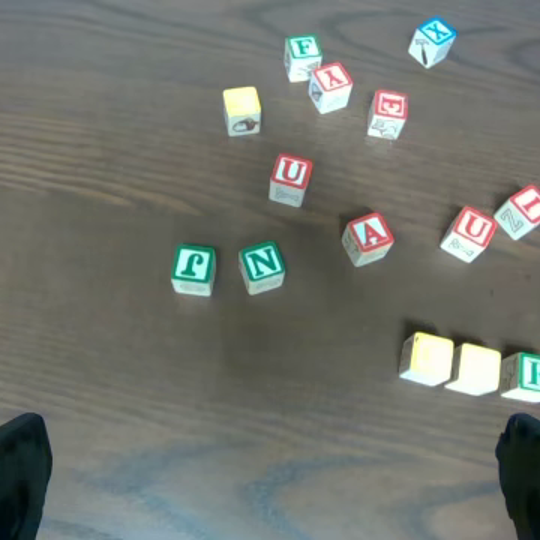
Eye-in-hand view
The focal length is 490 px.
To bring the green-lettered cube located at x=195, y=260 and the gripper together by moving only the gripper, which way should it go in the camera view: right or left? Answer: left
Poking the green-lettered cube located at x=195, y=260 so it drifts away from the green cube located at x=528, y=369: left or right side, as the camera sees it? Answer: right
Using top-left origin pixel coordinates, which of the green-lettered cube located at x=195, y=260 or the green cube located at x=528, y=369 has the minimum vertical coordinate? Answer: the green-lettered cube
Pulling the green cube located at x=528, y=369 to centre it in the picture: is the leading edge its right or left side? Answer: left
If someone viewed this photo upside down, would the green-lettered cube located at x=195, y=260 look higher than the green cube located at x=528, y=369 to them? Answer: no
